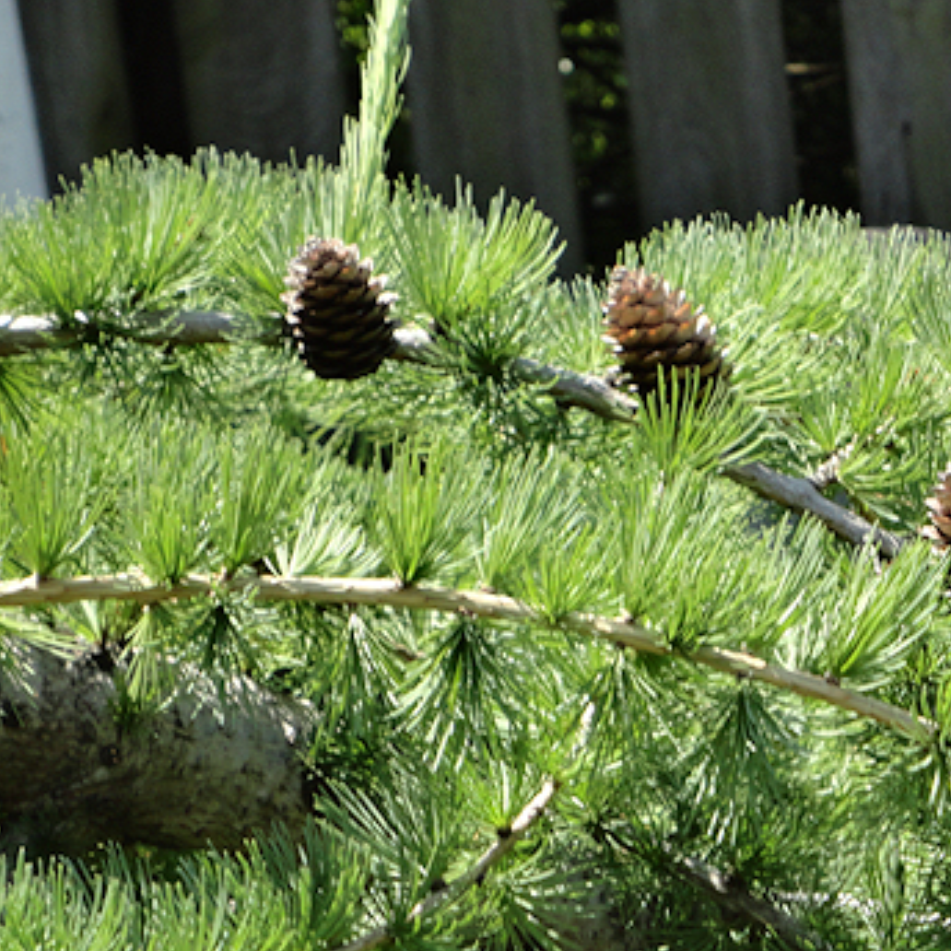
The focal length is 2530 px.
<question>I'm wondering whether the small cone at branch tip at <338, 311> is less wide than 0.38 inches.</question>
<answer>nope</answer>
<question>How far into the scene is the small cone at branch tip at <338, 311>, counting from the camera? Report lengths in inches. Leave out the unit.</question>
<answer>20.3</answer>
